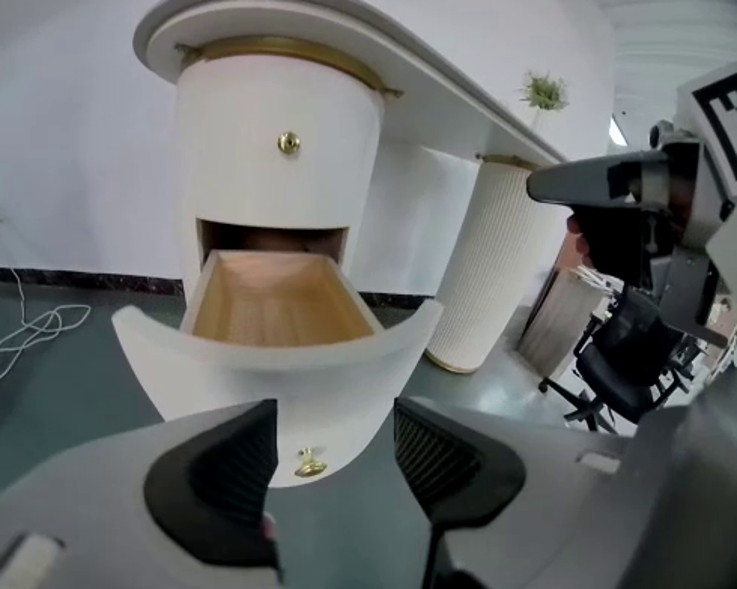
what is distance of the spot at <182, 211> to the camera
about 27.5 centimetres
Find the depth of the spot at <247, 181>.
about 25.3 centimetres
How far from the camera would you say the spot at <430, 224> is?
about 100.1 centimetres
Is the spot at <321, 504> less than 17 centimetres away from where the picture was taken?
nope
